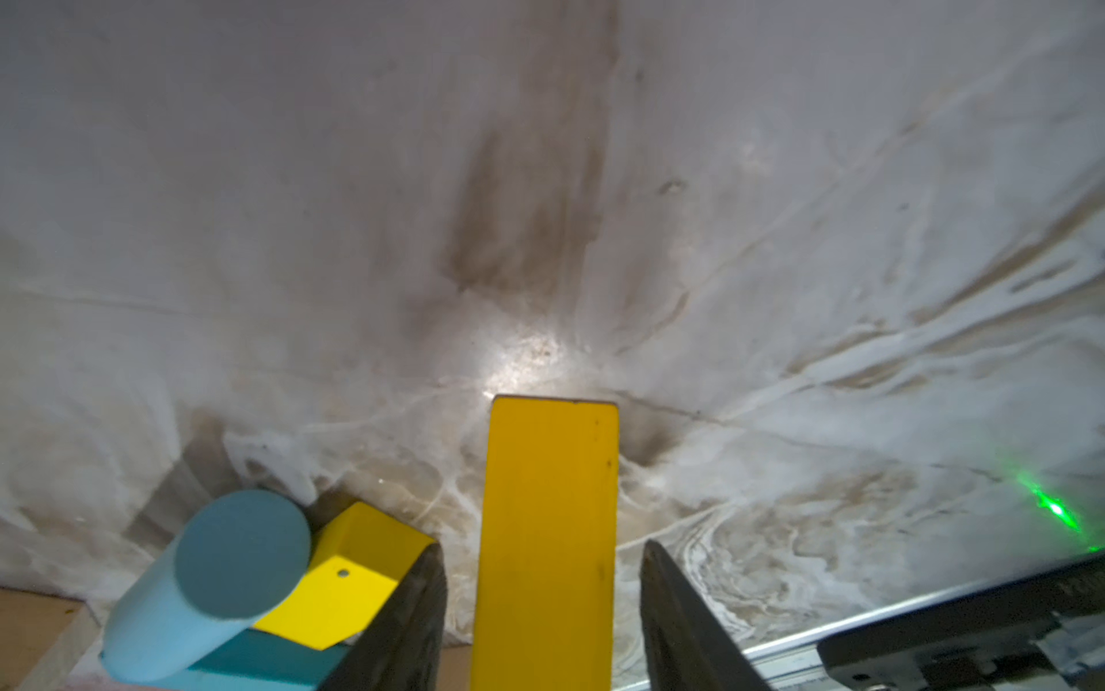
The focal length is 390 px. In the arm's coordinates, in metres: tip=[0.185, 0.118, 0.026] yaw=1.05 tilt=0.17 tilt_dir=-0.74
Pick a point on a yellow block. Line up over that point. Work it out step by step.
Yellow block: at (543, 634)
Where the gripper would land: (546, 564)
Offset right in the image ~ 0.000 m
Offset up in the image ~ 0.008 m, after correcting for the viewing angle (in raw pixels, the point is below the landing spot)
Image right, in the arm's axes = (cos(yaw), sin(yaw)) = (cos(1.05), sin(1.05)) = (0.498, 0.867)
Image up, in the arm's axes = (-sin(yaw), cos(yaw)) = (-0.867, 0.498)
Move = offset right * image right + offset up * image up = 0.000 * (0.498, 0.867) + 0.008 * (-0.867, 0.498) = (-0.007, 0.004) m
Target = tip + move = (0.185, 0.118) + (-0.007, 0.004) = (0.178, 0.122) m
Distance to move = sqrt((-0.007)**2 + 0.004**2) = 0.008 m
Lined up before moving (within 0.02 m)? 0.008 < 0.02, so yes
